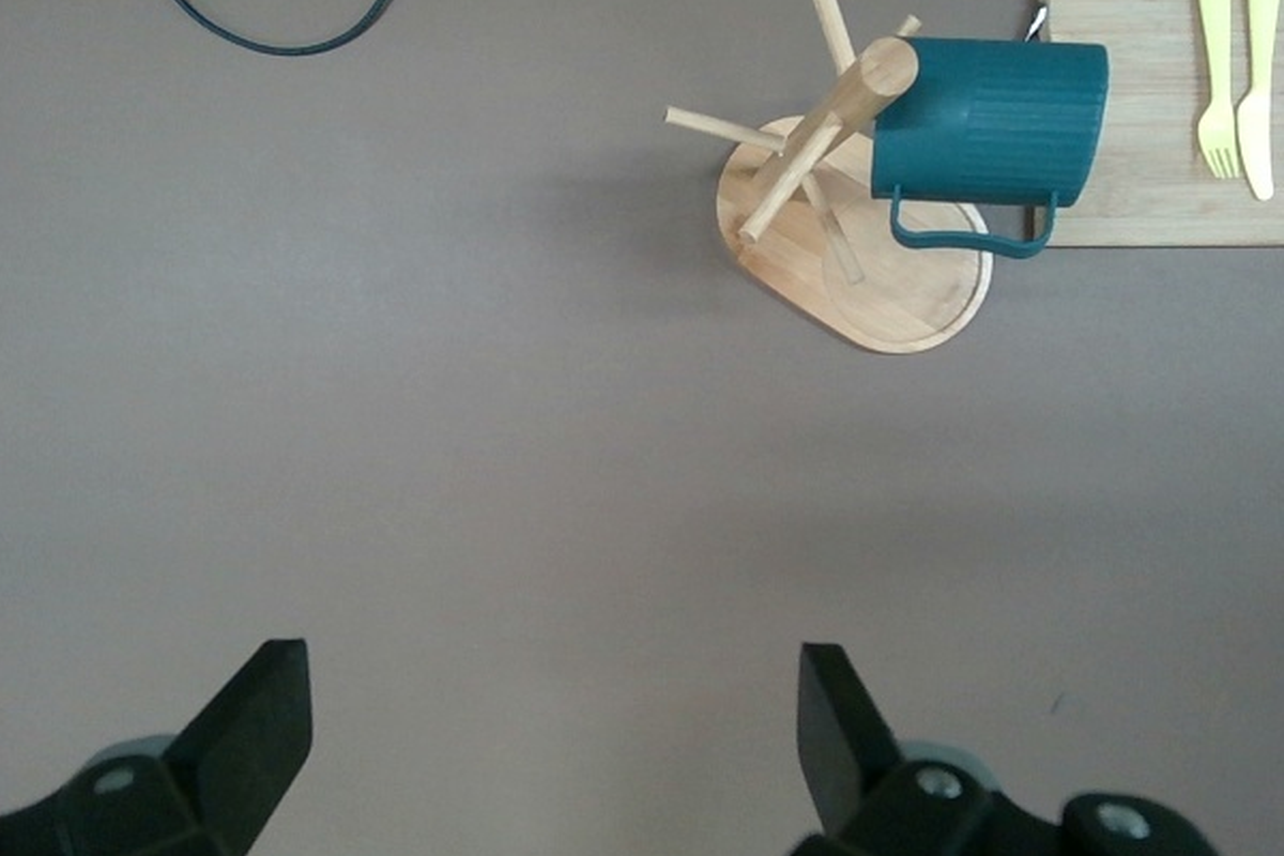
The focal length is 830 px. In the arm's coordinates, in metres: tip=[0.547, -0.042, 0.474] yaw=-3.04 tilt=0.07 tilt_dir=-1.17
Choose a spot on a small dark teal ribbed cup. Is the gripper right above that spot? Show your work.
Small dark teal ribbed cup: pixel (987, 125)
Spot straight below the gripper: (607, 446)
Error right in the image ≈ 0.184 m
Error up in the image ≈ 0.170 m
Image right, in the arm's axes = (cos(yaw), sin(yaw)) = (cos(-3.04), sin(-3.04)) = (-0.995, -0.101)
Image up, in the arm's axes = (-sin(yaw), cos(yaw)) = (0.101, -0.995)
Move = error right × image right + error up × image up = 0.184 × (-0.995, -0.101) + 0.170 × (0.101, -0.995) = (-0.166, -0.188) m
Goal = tip + move = (0.547, -0.042) + (-0.166, -0.188) = (0.381, -0.230) m
Length of the move = √((-0.166)² + (-0.188)²) = 0.251 m
Lined up (within 0.02 m)? 0.251 ≥ 0.02, so no
